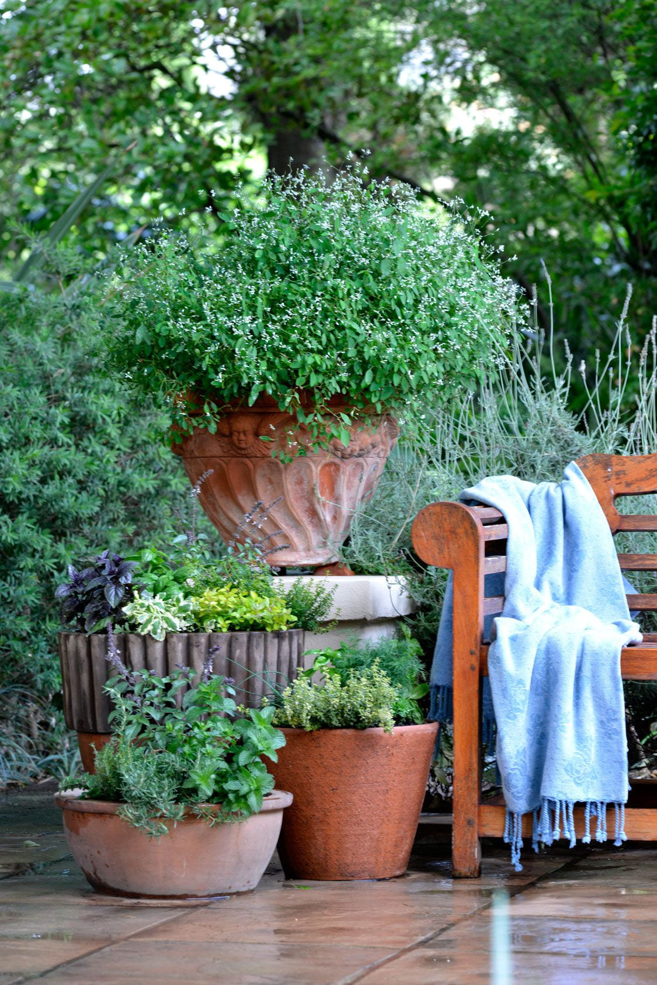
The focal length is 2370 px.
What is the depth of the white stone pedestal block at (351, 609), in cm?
664.6
